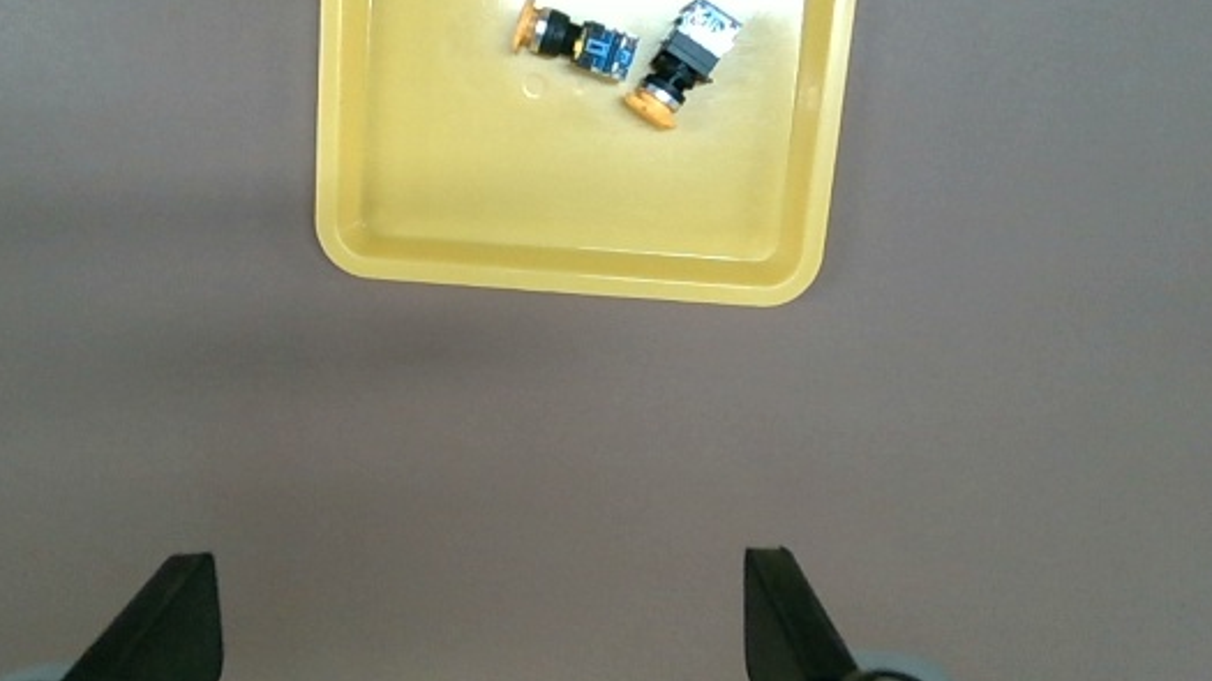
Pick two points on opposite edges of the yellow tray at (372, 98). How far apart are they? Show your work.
Real size ≈ 33.3 cm
Edges: (319, 63), (844, 102)
Apparent size = sqrt((844 - 319)^2 + (102 - 63)^2) = 526 px
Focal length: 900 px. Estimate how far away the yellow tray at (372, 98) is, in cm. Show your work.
Depth = focal length * real size / apparent size = 900 * 33.3 / 526 = 57.0 cm
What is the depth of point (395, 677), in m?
0.673
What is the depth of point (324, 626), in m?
0.666
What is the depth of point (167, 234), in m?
0.615
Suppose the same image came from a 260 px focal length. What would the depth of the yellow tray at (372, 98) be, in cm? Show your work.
Depth = focal length * real size / apparent size = 260 * 33.3 / 526 = 16.5 cm
